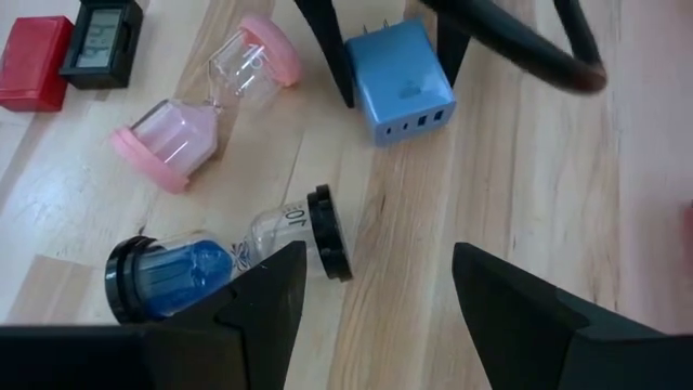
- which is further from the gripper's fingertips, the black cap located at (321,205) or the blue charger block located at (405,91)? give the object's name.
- the blue charger block
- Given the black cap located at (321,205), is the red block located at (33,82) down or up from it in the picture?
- up
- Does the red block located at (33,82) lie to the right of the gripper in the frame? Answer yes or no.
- no
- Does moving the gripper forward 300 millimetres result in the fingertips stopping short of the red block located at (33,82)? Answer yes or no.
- no
